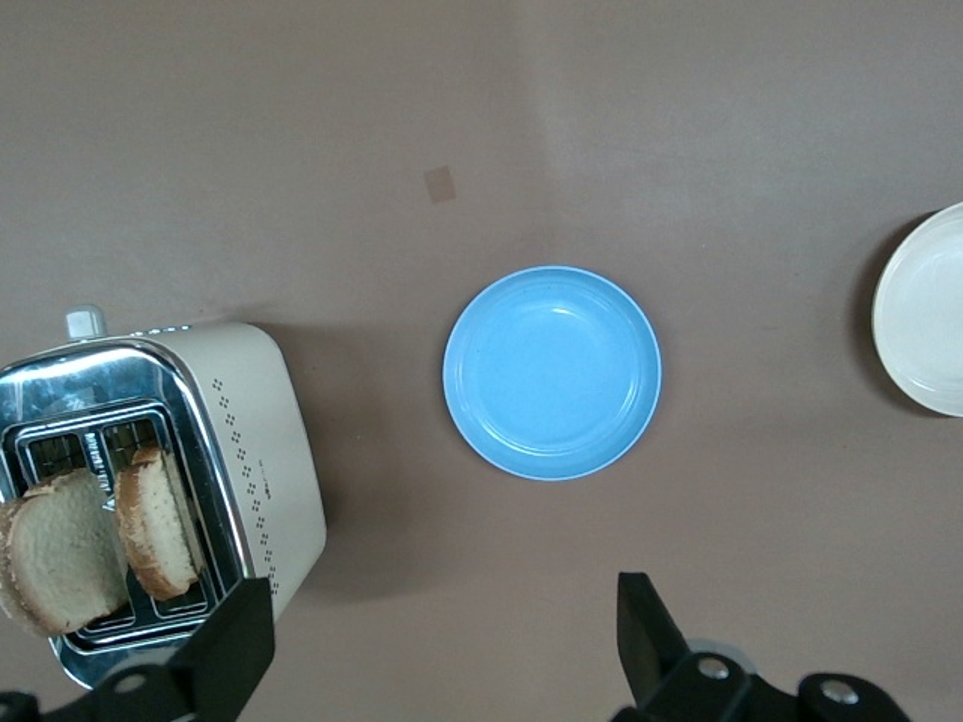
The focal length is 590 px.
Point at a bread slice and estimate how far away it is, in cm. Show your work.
Pixel: (62, 549)
Opposite edges: (33, 488), (78, 628)
Size in pixels = √((78 - 33)² + (628 - 488)²) = 147 px
True size ≈ 9.8 cm
Distance = focal length × true size / size in pixels = 590 × 9.8 / 147 = 39.3 cm
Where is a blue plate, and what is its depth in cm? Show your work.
Pixel: (552, 364)
Opposite edges: (443, 373), (661, 373)
Size in pixels = 661 - 443 = 218 px
True size ≈ 20.1 cm
Distance = focal length × true size / size in pixels = 590 × 20.1 / 218 = 54.4 cm
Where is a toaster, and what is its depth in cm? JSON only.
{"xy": [199, 391], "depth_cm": 39.0}
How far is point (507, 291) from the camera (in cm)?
53.2
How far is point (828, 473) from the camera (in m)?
0.565
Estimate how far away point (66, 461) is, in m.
0.397
